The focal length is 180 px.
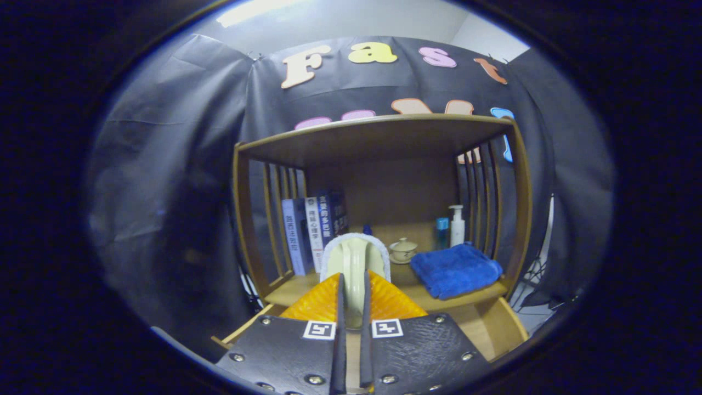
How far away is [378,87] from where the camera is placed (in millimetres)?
535

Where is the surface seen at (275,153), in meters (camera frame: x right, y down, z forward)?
(-0.180, -0.132, 0.363)

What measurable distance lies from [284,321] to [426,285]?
13.66 inches

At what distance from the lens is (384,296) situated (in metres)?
0.101

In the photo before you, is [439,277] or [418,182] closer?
[439,277]

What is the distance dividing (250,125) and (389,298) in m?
0.846

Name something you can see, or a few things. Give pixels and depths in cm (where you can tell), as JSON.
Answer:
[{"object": "white pump bottle", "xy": [457, 225], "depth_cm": 46.7}, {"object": "pulled-out drawer", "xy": [497, 329]}, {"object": "small lidded teacup", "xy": [403, 250], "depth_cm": 46.8}, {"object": "top shelf", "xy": [378, 128], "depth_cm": 27.3}, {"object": "cream-coloured brush", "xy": [354, 254]}, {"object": "folded blue towel", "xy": [456, 269], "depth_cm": 31.5}]

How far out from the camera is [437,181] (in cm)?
55.4

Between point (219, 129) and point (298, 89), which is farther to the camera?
point (298, 89)

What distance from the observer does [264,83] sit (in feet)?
2.004

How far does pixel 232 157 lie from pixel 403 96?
740 mm

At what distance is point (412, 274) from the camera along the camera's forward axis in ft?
1.374

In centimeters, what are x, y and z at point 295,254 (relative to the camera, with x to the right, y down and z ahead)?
(-16.3, 15.4, 45.5)

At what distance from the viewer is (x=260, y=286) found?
0.312m

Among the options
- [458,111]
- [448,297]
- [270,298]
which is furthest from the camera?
[458,111]

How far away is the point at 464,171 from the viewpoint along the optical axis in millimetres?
506

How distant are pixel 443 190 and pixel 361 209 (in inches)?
11.46

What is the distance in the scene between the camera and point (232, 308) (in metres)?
0.492
